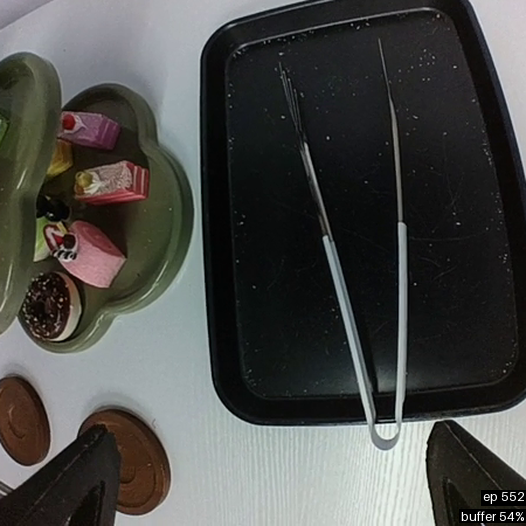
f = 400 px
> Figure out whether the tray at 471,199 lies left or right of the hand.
Right.
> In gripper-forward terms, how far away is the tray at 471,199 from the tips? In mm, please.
196 mm.
